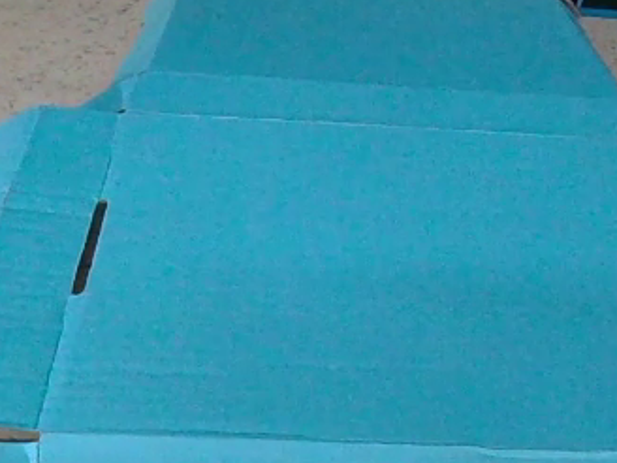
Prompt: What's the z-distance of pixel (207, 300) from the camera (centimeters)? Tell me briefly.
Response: The camera is separated from pixel (207, 300) by 21.0 cm.

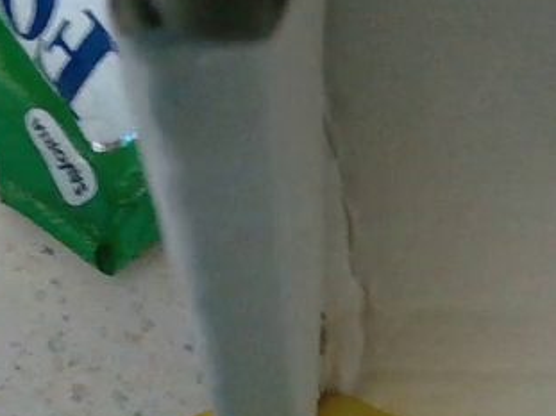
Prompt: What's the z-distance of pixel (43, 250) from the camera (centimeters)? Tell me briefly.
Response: The camera is separated from pixel (43, 250) by 15.4 cm.

